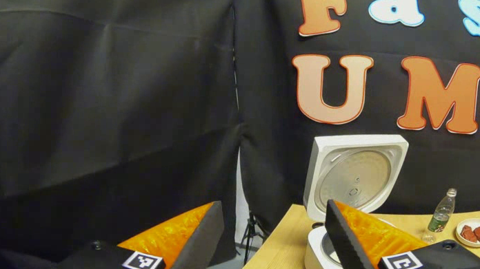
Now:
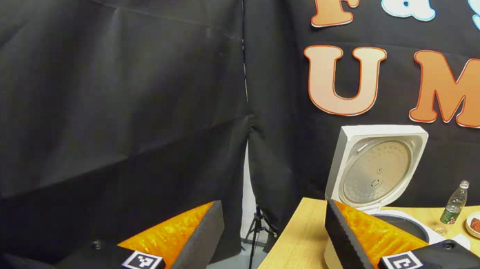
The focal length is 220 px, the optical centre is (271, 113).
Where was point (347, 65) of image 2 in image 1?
[335, 73]
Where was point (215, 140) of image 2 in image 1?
[205, 147]
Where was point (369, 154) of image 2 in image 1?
[344, 164]
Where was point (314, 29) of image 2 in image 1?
[302, 38]
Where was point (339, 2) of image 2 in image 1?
[327, 10]
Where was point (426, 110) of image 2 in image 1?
[415, 117]
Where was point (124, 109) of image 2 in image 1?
[115, 120]
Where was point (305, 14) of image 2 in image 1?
[293, 23]
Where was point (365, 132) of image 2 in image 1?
[337, 143]
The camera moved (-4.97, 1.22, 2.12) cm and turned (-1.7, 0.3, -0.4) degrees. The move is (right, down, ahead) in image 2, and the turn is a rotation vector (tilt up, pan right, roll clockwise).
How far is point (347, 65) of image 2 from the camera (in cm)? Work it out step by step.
Match in image 1: (335, 73)
Lens distortion: too large to triangulate
Depth by eye ≈ 79.1 cm
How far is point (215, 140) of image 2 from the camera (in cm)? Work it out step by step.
Match in image 1: (205, 147)
Lens distortion: too large to triangulate
Depth by eye ≈ 76.4 cm
